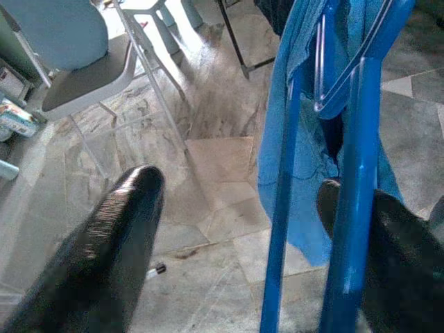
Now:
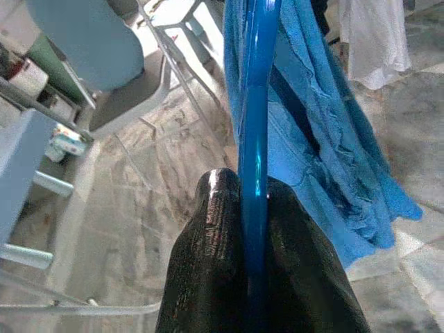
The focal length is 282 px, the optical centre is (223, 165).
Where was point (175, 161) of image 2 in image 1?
[135, 151]
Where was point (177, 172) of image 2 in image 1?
[136, 162]
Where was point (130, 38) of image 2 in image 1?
[95, 18]
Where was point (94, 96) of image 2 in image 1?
[51, 75]
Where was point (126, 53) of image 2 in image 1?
[90, 33]
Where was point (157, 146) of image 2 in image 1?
[117, 133]
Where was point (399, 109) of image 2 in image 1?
hidden
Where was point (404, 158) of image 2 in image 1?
hidden
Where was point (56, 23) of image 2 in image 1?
out of view
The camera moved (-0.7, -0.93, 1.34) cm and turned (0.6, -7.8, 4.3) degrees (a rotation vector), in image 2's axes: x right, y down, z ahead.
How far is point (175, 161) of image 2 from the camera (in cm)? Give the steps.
In image 1: (135, 151)
Lens distortion: small
Corrected for the turn = (135, 151) rotated by (-0.6, 7.8, -4.3) degrees = (175, 159)
Disparity in y = 159 - 161 = -2 px, too small to triangulate
Depth by eye: about 132.1 cm
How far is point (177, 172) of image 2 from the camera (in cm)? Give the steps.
In image 1: (136, 162)
Lens distortion: small
Corrected for the turn = (136, 162) rotated by (-0.6, 7.8, -4.3) degrees = (177, 170)
Disparity in y = 170 - 172 = -2 px, too small to triangulate
Depth by eye: about 127.9 cm
